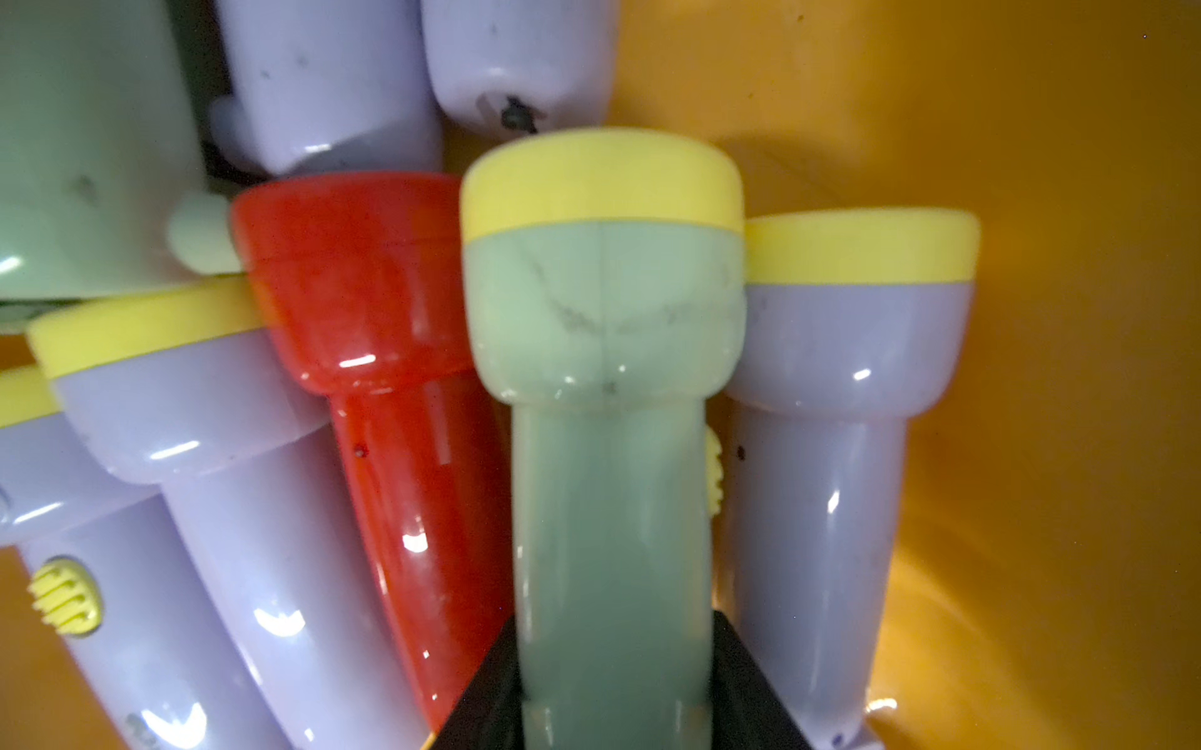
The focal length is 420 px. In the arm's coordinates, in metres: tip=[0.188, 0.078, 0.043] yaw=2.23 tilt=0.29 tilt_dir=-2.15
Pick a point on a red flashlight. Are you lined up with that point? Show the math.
Red flashlight: pixel (348, 243)
Going straight down, the gripper lands at: (606, 626)
Offset right in the picture ≈ -0.039 m
Offset up in the picture ≈ 0.076 m
Picture right, in the arm's axes = (cos(yaw), sin(yaw)) = (cos(2.23), sin(2.23)) = (-0.612, 0.790)
Picture up, in the arm's axes = (-sin(yaw), cos(yaw)) = (-0.790, -0.612)
Move = offset right × picture right + offset up × picture up = -0.039 × (-0.612, 0.790) + 0.076 × (-0.790, -0.612) = (-0.036, -0.077) m
Goal = tip + move = (0.188, 0.078) + (-0.036, -0.077) = (0.152, 0.001) m
Distance to move = √((-0.036)² + (-0.077)²) = 0.085 m
Lined up (within 0.02 m)? 0.085 ≥ 0.02, so no
